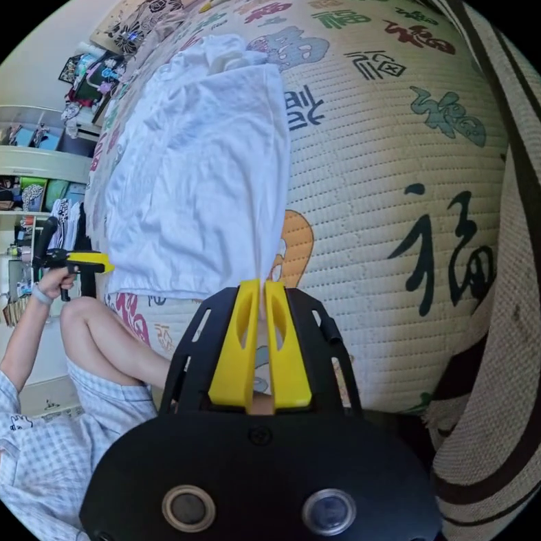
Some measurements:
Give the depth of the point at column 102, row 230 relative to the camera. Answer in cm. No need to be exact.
47 cm.
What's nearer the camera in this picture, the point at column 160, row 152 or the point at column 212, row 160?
The point at column 212, row 160.
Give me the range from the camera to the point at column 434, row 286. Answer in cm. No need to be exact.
13 cm.
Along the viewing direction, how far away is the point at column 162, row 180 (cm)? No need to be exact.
29 cm.
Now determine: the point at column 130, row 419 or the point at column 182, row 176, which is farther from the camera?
The point at column 130, row 419.
